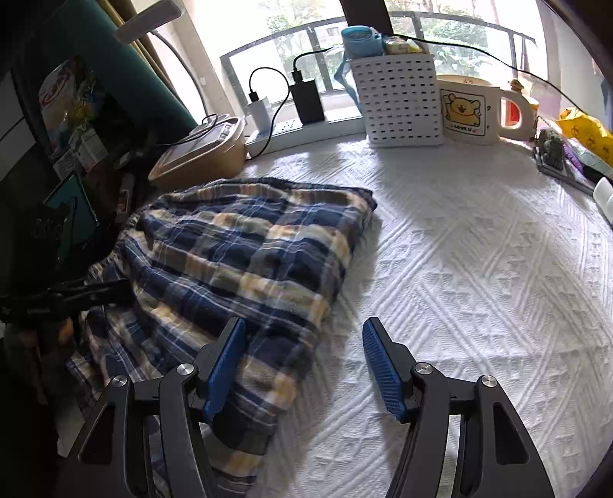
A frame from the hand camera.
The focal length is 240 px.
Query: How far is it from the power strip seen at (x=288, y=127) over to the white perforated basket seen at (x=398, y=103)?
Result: roughly 17.7 cm
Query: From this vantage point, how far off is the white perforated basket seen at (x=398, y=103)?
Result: It's about 19.5 cm away.
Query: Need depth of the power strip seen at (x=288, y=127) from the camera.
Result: Roughly 31.6 cm from the viewpoint.
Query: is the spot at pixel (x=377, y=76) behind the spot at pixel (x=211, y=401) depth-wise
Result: yes
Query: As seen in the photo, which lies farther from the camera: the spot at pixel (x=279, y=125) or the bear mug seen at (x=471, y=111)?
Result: The more distant is the spot at pixel (x=279, y=125).
